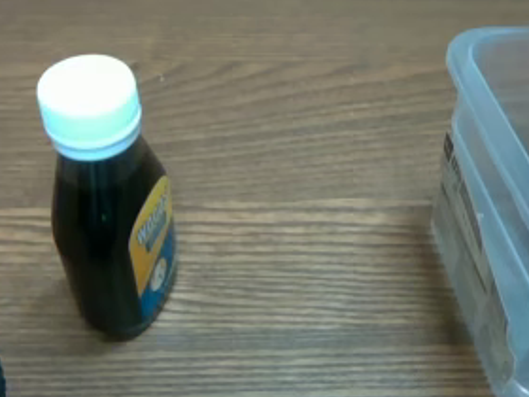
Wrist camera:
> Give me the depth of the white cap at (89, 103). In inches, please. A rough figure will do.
7 inches, roughly.
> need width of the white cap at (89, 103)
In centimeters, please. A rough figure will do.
Roughly 3 centimeters.
